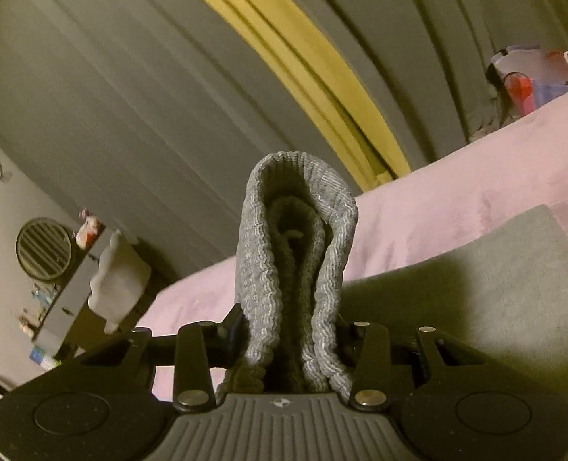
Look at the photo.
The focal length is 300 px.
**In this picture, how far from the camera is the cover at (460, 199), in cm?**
35.3 cm

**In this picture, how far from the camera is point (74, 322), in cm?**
135.6 cm

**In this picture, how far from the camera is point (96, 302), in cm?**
133.1 cm

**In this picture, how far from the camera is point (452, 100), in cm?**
98.1 cm

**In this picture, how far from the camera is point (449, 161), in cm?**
43.1 cm

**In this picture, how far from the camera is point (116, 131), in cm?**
123.0 cm

